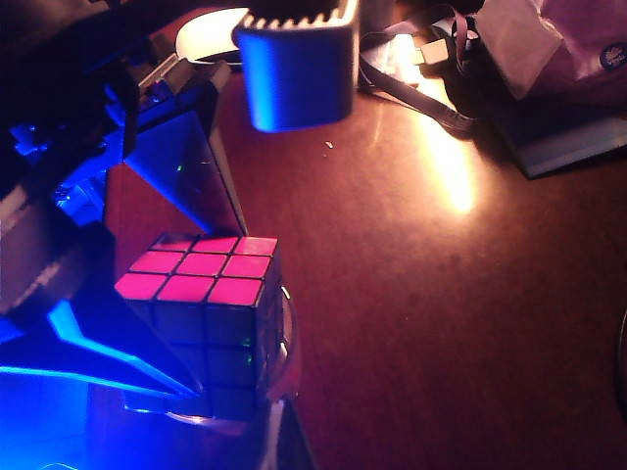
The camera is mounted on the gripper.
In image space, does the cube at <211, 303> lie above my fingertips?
yes
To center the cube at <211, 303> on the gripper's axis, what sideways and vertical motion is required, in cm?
left 3.3, down 2.7
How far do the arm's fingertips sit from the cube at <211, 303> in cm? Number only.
7.7
